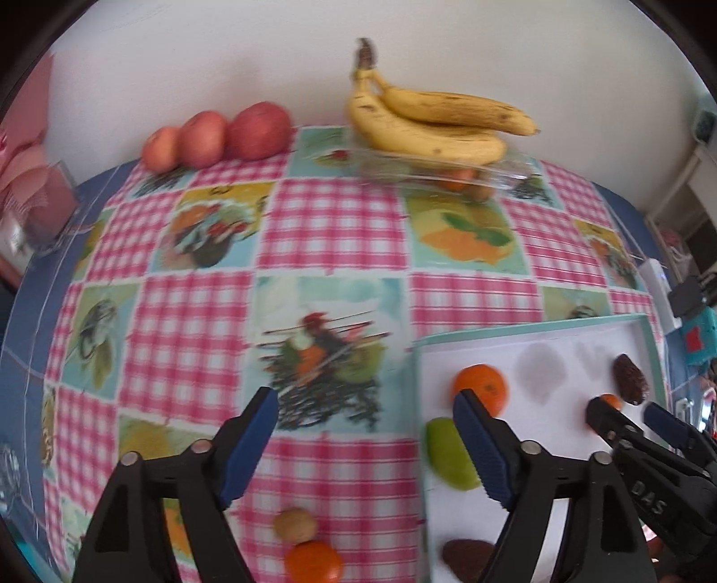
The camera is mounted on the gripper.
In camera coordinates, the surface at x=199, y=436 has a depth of 15.7 centimeters.
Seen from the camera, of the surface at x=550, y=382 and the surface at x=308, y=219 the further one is the surface at x=308, y=219.
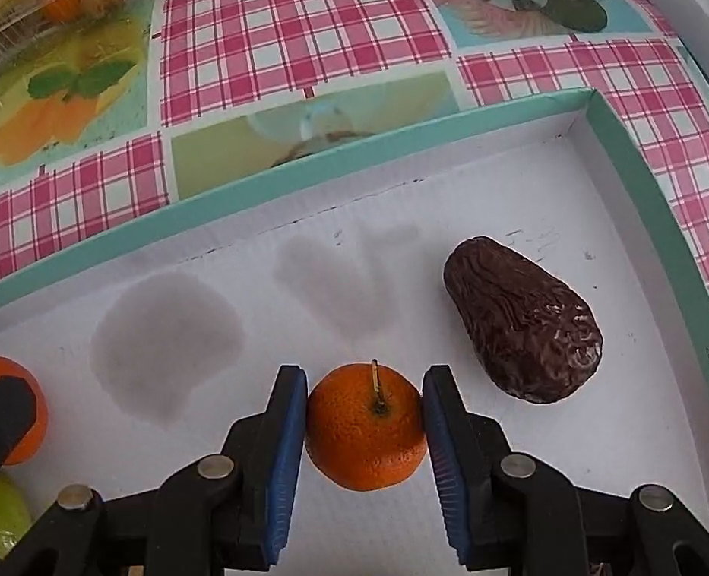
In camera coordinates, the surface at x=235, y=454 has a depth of 8.4 centimeters.
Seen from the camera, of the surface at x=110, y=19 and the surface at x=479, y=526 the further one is the surface at x=110, y=19.
